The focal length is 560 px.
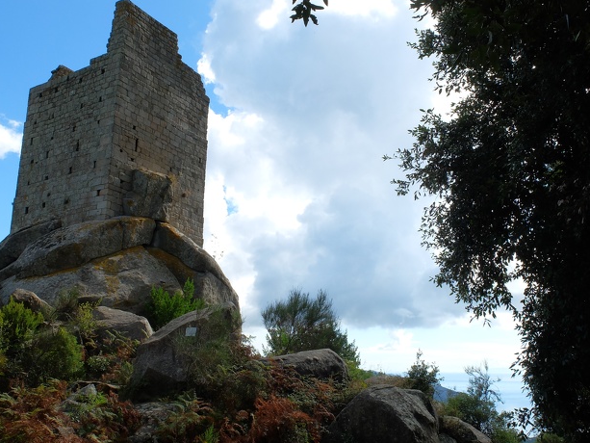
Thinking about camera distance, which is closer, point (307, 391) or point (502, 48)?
point (502, 48)

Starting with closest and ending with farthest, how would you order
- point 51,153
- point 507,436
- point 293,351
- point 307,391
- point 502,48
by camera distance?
1. point 502,48
2. point 307,391
3. point 507,436
4. point 293,351
5. point 51,153

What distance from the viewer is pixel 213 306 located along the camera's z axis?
11.2 m

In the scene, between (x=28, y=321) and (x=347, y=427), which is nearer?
(x=347, y=427)

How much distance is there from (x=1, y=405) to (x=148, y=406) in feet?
7.65

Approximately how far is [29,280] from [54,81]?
7.97m

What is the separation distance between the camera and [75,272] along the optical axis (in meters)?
16.1

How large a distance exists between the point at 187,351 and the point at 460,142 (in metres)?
6.33

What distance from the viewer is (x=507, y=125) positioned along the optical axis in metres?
9.98

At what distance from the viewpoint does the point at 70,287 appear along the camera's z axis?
1543 centimetres

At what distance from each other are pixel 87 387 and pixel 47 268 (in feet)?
26.2

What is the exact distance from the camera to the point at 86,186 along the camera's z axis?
17895 millimetres

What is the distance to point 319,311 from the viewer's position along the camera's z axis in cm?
2127

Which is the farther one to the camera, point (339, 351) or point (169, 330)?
point (339, 351)

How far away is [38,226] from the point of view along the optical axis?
18237mm

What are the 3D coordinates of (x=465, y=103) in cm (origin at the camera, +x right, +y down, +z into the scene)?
(329, -228, 1086)

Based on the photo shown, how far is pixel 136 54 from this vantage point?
1910 centimetres

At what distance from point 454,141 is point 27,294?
10393 mm

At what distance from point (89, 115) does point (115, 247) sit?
188 inches

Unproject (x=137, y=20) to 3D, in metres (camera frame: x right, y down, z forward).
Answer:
(-5.48, -6.96, 19.33)

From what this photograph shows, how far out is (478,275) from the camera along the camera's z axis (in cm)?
1031

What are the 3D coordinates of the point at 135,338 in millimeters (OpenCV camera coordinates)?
(-3733, 2731, 12977)

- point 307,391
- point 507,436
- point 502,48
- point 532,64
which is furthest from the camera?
point 507,436
